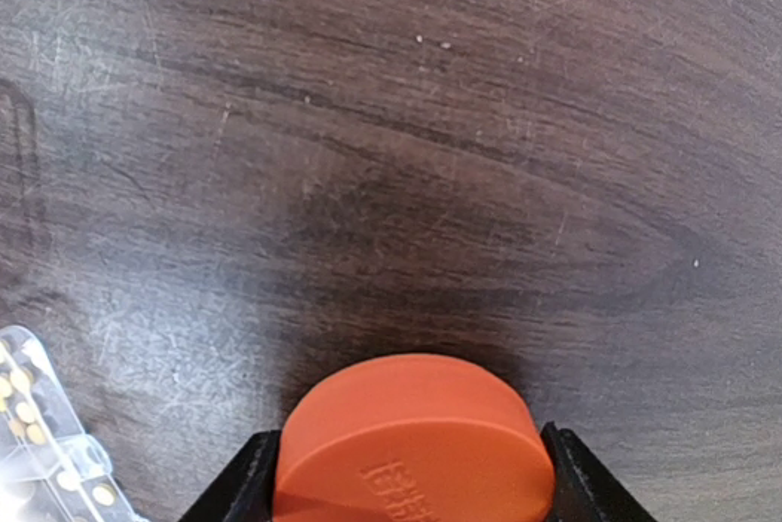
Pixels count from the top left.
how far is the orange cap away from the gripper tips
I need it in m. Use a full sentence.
The orange cap sits 0.026 metres from the gripper's fingertips.
